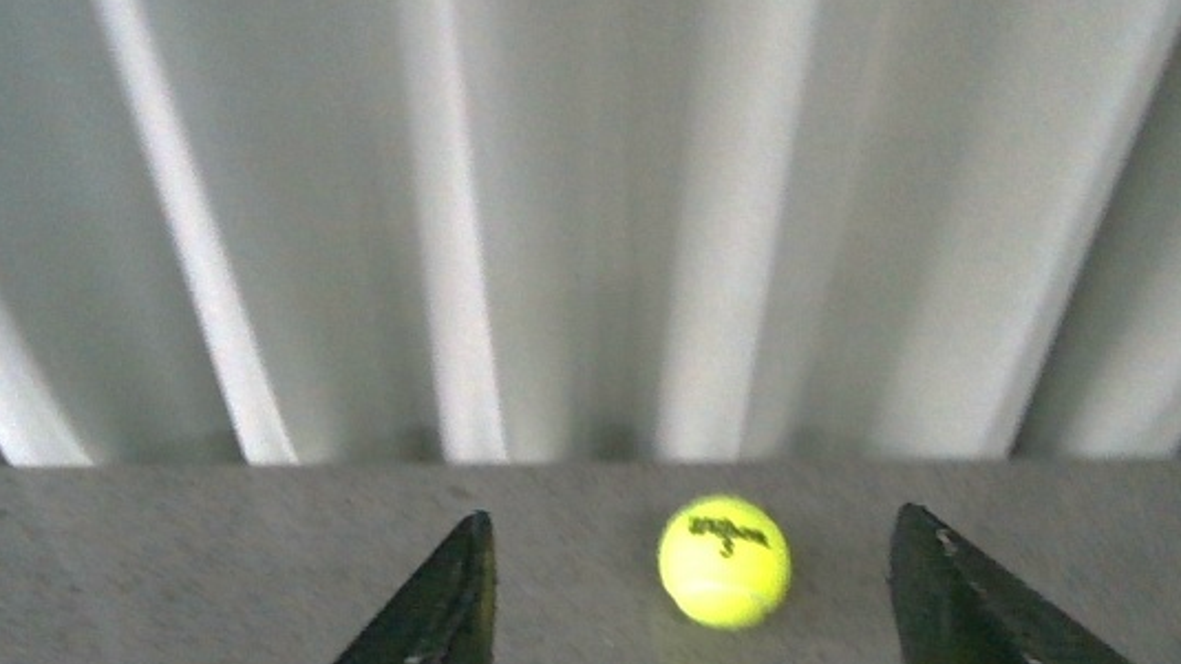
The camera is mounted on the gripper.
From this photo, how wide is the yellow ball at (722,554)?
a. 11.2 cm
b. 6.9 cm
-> b
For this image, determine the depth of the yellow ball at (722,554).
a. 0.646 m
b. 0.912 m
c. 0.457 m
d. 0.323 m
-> c
